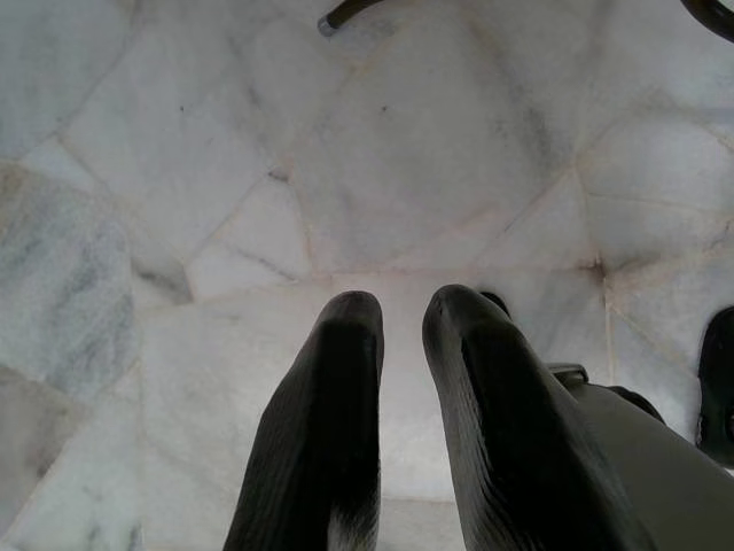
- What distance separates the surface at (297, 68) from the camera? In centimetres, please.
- 69.6cm
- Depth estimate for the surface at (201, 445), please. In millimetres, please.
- 730mm
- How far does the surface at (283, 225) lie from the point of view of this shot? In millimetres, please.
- 702mm
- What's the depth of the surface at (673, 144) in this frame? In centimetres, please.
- 61.2cm
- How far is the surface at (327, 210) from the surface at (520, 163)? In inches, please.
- 11.0in
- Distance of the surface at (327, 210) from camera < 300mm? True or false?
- False
